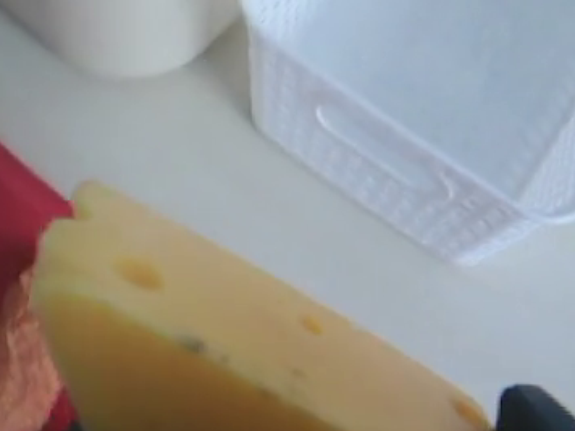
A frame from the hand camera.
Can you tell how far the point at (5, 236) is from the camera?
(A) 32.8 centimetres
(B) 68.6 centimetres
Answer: (A) 32.8 centimetres
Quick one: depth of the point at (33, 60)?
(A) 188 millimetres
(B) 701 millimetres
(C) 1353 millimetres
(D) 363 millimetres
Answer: (D) 363 millimetres
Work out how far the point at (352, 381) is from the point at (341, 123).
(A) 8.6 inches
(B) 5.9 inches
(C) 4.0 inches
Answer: (A) 8.6 inches
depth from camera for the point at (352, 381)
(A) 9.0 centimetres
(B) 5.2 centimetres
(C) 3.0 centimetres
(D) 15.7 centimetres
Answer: (A) 9.0 centimetres
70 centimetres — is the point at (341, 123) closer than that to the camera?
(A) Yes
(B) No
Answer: (A) Yes
